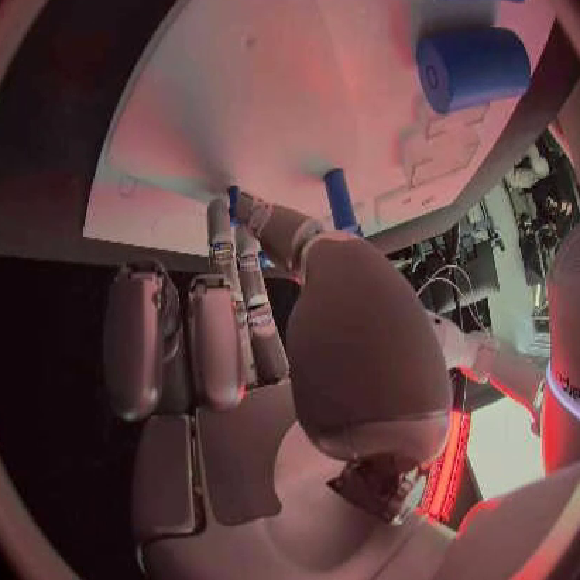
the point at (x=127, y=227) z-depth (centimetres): 13
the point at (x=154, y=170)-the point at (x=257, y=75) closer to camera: point at (x=257, y=75)
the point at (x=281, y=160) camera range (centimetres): 12
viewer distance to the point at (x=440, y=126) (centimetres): 9
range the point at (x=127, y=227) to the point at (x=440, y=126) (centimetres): 26
